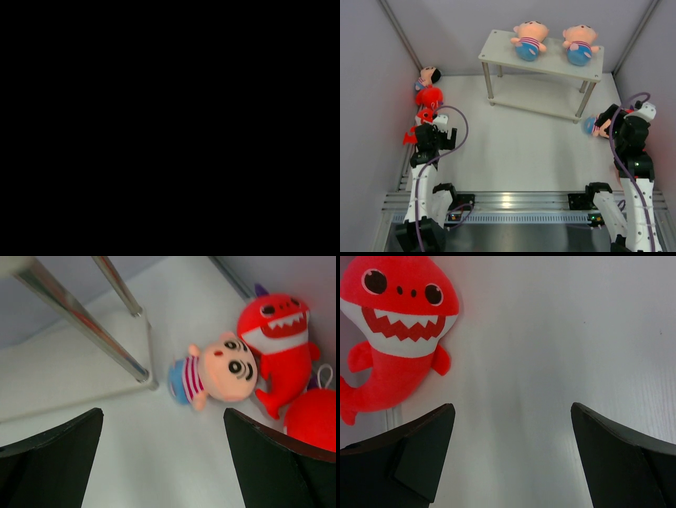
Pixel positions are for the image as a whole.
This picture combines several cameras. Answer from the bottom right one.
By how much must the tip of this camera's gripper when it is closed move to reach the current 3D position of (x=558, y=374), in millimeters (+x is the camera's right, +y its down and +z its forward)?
(57, -28, 103)

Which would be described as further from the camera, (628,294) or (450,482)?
(450,482)

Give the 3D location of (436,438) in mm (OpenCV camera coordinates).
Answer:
(-42, 32, 117)

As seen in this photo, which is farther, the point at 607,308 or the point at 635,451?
the point at 607,308

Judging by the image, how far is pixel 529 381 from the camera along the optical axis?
0.26 meters

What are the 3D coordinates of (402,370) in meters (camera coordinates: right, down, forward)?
(-0.129, -0.014, 0.241)

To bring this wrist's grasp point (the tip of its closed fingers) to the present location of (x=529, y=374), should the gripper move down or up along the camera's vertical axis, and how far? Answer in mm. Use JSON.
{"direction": "up", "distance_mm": 29}

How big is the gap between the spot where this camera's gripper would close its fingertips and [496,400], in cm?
11.9

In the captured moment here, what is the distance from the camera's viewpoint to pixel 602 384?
24.1cm

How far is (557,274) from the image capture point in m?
0.26

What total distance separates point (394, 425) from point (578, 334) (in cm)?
28.3

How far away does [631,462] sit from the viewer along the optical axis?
2.85 inches

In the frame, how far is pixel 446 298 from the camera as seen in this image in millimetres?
237

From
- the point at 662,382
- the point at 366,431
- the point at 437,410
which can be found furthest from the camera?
the point at 366,431

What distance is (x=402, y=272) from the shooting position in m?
0.20

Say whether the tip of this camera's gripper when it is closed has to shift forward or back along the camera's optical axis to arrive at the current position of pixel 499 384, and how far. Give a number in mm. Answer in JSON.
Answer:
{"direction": "forward", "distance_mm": 117}

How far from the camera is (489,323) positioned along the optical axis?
274mm

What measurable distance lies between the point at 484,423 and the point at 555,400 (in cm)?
9.6

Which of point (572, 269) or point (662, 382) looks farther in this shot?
point (572, 269)

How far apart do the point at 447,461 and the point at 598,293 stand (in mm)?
290

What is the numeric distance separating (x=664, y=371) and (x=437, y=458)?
249 mm

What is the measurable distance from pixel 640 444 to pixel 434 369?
26.0 cm

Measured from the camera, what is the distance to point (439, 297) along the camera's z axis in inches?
9.04

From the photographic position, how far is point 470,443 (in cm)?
27.0

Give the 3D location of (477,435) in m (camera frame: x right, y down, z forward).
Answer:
(-0.043, 0.070, 0.268)

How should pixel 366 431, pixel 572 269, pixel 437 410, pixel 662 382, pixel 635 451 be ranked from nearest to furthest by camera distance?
pixel 635 451
pixel 437 410
pixel 662 382
pixel 572 269
pixel 366 431

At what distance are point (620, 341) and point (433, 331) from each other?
0.22m
